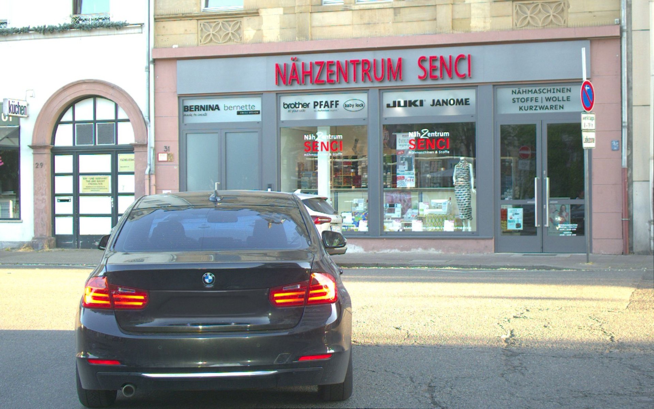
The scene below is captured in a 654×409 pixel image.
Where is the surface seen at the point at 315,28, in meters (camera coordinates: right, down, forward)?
(-0.20, -3.76, 25.73)

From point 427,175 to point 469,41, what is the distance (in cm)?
488

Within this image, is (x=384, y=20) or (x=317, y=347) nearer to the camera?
(x=317, y=347)

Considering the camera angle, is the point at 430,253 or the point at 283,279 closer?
the point at 283,279

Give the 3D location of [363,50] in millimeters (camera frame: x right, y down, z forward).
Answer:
(839, -3240, 25356)

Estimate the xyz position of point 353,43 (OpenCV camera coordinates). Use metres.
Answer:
(0.62, -3.38, 25.29)

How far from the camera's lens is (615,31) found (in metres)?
23.5

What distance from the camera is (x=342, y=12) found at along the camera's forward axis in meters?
25.5

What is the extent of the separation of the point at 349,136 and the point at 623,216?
20.0 ft

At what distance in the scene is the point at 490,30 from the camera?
24531 mm

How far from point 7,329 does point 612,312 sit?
257 inches

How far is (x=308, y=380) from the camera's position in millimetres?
6810

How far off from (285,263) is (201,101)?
20184 mm

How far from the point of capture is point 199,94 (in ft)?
87.4

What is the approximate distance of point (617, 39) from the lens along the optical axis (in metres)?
23.6

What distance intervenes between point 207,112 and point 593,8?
8.98 m

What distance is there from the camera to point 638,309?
13241mm

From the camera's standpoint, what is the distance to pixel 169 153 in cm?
2692

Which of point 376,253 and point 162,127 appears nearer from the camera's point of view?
point 376,253

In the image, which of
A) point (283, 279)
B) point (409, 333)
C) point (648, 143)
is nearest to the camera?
point (283, 279)

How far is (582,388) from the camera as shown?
8.35 metres

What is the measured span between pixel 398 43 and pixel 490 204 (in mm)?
3955

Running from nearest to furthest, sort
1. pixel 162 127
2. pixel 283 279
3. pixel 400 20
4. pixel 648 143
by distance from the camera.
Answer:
pixel 283 279 < pixel 648 143 < pixel 400 20 < pixel 162 127
